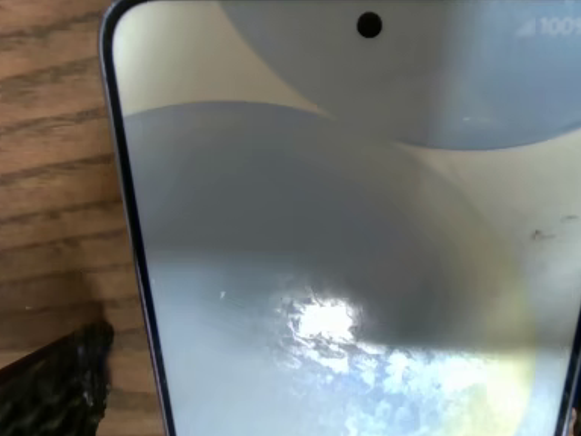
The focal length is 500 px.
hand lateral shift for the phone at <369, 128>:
right: 0.5 centimeters
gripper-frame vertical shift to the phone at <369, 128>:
up: 4.7 centimeters
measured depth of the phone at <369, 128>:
7.4 centimeters
